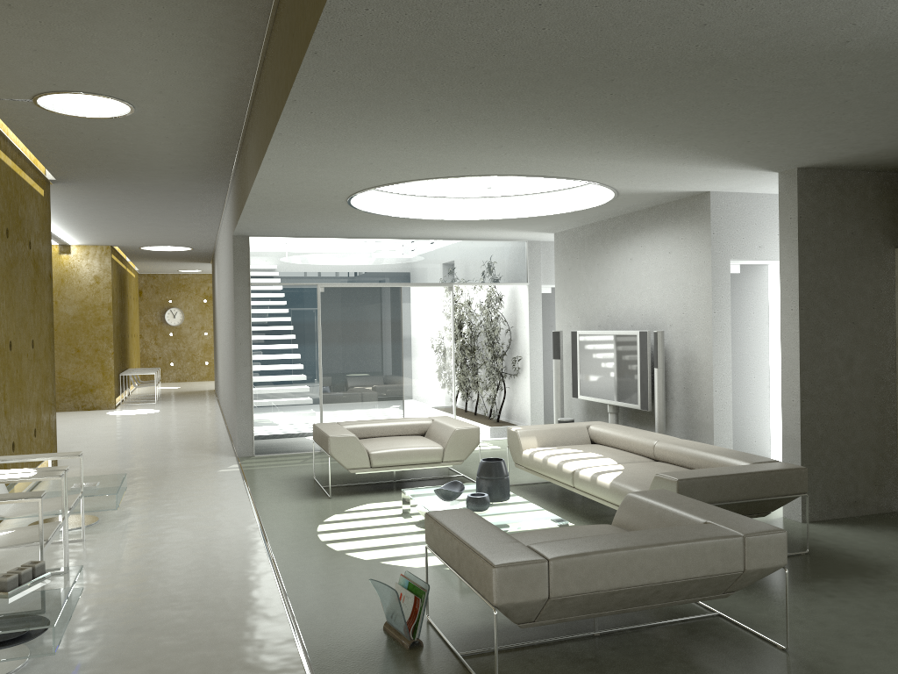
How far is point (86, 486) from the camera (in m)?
6.263
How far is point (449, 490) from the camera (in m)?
5.971
